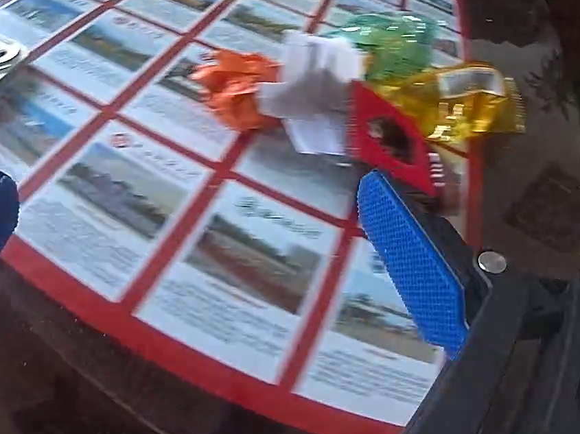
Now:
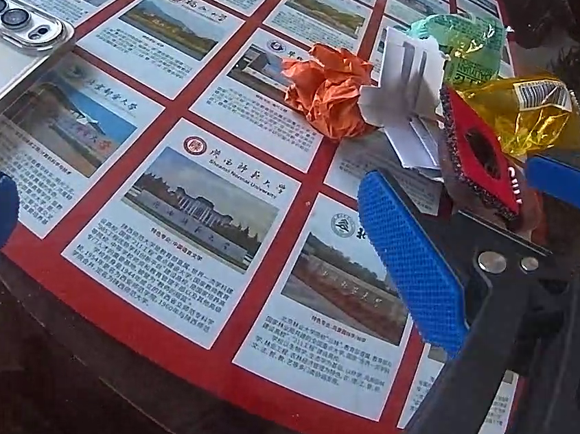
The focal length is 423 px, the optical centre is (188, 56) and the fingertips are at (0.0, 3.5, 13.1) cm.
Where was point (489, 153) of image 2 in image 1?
[403, 140]
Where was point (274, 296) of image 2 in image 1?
[175, 262]
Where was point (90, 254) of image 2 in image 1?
[26, 224]
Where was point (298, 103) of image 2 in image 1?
[212, 102]
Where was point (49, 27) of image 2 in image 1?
[7, 50]
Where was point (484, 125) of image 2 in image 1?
[399, 114]
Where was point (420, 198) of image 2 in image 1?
[333, 184]
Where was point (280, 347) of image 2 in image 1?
[179, 307]
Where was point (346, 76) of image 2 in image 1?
[250, 76]
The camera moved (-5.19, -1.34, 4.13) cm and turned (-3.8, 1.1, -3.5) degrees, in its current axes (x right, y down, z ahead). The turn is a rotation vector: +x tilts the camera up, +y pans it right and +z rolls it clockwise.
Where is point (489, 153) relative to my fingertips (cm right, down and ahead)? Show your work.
Match in image 1: (403, 140)
Lens distortion: too large to triangulate
Depth ≈ 18.5 cm
Right of the camera ≈ 16.6 cm
Down from the camera ≈ 5.4 cm
Offset = (right, down, depth) - fingertips = (16.6, 5.4, 18.5) - (0.0, 3.5, 13.1) = (16.6, 1.9, 5.4) cm
Between the fingers? no
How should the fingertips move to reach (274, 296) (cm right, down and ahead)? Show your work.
Match in image 1: (175, 262)
Lens distortion: too large to triangulate
Depth ≈ 15.6 cm
Right of the camera ≈ 3.6 cm
Down from the camera ≈ 10.2 cm
Offset = (right, down, depth) - fingertips = (3.6, 10.2, 15.6) - (0.0, 3.5, 13.1) = (3.6, 6.7, 2.5) cm
Between the fingers? no
